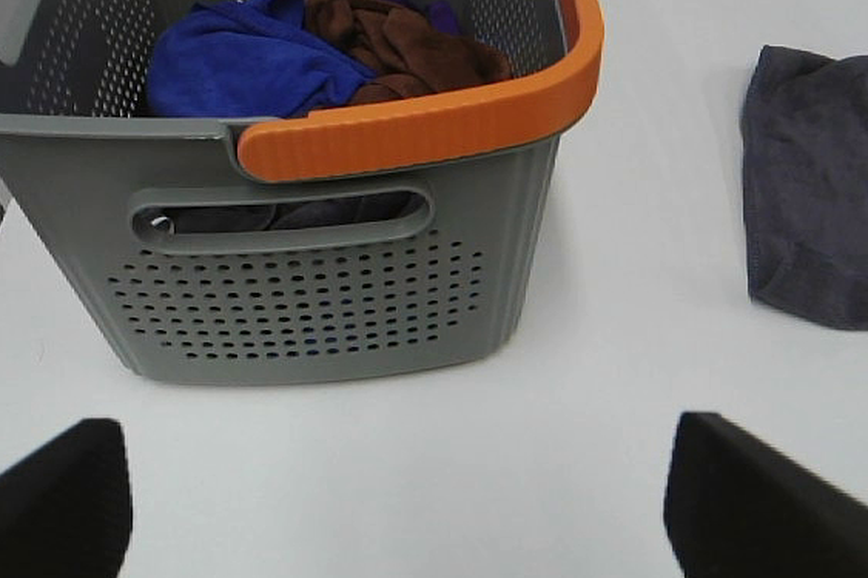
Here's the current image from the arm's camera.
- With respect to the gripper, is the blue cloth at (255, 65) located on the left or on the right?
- left
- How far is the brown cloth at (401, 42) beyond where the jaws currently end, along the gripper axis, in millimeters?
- 391 mm
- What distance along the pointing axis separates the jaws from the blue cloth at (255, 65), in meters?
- 0.395 m
